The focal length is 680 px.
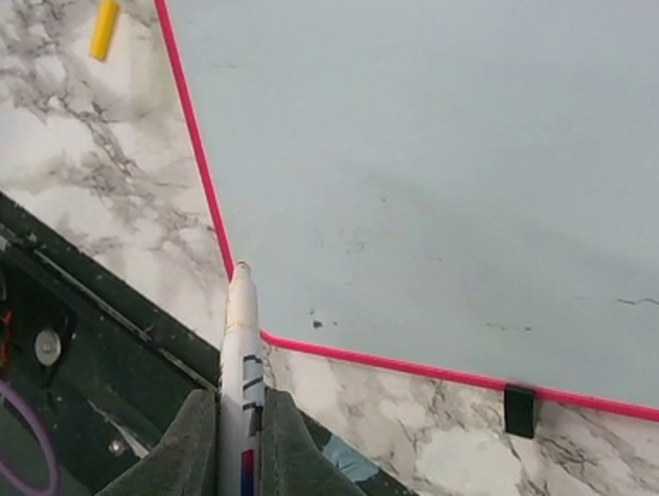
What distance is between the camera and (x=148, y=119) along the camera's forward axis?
47.4 cm

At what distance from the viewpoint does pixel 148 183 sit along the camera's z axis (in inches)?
18.52

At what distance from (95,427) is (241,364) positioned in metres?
0.386

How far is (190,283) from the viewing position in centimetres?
44.4

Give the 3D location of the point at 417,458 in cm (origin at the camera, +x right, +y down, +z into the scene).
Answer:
(4.7, 11.3, 35.6)

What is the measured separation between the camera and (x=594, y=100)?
0.295 metres

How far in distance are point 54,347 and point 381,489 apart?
28.4 cm

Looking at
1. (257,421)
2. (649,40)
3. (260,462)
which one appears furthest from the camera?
(649,40)

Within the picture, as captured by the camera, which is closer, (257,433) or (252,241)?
(257,433)

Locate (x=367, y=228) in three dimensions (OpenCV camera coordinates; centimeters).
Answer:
(2.0, -1.0, 38.0)

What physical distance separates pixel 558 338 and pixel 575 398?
29 mm

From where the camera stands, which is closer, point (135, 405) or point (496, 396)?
point (496, 396)

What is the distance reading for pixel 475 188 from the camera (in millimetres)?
344

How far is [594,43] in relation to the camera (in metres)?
0.285

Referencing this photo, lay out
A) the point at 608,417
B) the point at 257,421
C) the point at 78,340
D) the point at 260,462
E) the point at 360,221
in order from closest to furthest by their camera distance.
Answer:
the point at 260,462
the point at 257,421
the point at 608,417
the point at 360,221
the point at 78,340

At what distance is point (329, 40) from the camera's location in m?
0.361

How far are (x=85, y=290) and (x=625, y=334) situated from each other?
0.377 meters

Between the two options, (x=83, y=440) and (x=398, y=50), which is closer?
(x=398, y=50)

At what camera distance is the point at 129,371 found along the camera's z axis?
0.471 meters

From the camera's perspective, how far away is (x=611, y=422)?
311mm

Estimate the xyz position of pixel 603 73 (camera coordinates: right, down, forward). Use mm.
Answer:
(109, -69, 288)

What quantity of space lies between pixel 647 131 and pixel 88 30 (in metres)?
0.401

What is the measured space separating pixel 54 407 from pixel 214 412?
44.2cm
